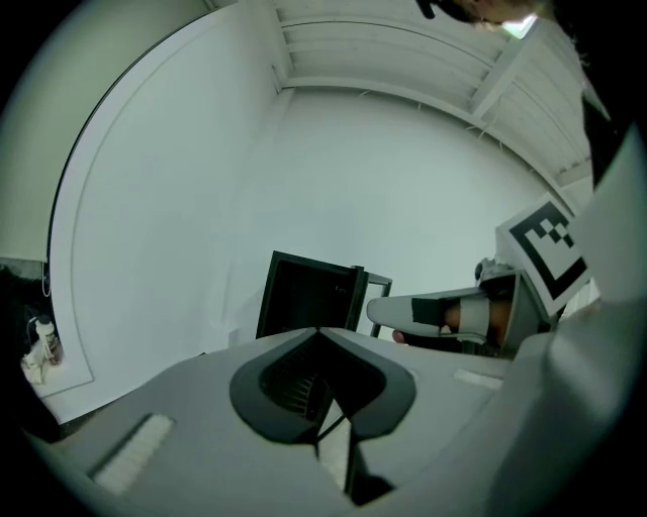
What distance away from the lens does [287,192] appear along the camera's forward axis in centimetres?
103.1

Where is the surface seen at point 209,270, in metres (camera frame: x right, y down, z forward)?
(-0.826, 0.103, 0.966)

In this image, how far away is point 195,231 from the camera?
2.493 feet

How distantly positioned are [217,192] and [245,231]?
335mm

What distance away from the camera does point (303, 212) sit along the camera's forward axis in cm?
101.1

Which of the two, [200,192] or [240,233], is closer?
[200,192]

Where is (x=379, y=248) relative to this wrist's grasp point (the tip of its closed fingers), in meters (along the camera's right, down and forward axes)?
(0.359, -0.100, 0.836)

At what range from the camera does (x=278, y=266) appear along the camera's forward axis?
62.6 cm

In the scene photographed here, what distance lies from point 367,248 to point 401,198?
1.449 feet

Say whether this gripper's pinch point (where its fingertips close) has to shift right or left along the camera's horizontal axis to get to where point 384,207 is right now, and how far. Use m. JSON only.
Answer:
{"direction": "right", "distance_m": 0.410}

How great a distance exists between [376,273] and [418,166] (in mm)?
888

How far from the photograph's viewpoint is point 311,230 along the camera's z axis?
99.8cm

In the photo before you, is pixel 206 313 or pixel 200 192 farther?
pixel 206 313

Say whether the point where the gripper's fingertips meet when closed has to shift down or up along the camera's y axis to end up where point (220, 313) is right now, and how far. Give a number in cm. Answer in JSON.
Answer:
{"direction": "down", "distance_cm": 37.6}

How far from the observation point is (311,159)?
103.3 centimetres

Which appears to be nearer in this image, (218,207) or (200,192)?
(200,192)

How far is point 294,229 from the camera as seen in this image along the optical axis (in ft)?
3.31

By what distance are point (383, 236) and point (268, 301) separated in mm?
780

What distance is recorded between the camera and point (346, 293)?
1.996 feet

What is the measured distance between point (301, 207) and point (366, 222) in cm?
44.9

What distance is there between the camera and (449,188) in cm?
92.0

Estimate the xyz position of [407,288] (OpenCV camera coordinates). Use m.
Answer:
(0.559, 0.211, 0.912)

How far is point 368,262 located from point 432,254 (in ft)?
1.50

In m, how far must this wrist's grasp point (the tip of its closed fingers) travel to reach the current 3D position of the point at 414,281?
1.01

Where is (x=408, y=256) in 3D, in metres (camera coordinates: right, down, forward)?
(0.567, 0.006, 0.924)
